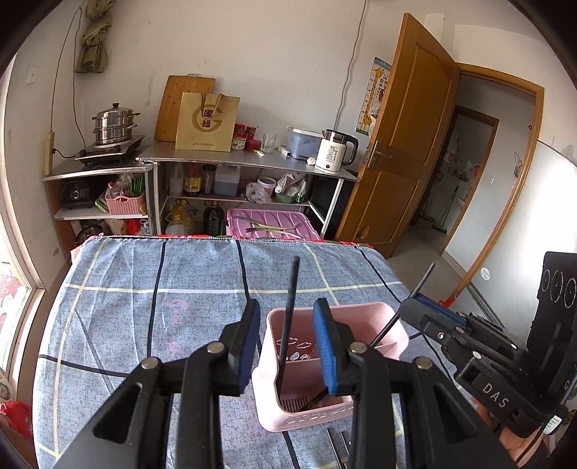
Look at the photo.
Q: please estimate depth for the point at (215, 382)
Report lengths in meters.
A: 0.06 m.
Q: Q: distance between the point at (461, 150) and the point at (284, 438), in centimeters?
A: 406 cm.
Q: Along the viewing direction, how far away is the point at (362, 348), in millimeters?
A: 77 mm.
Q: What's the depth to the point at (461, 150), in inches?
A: 97 in.
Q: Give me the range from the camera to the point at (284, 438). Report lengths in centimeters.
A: 20 cm.
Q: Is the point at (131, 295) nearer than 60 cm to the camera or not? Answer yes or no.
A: Yes.
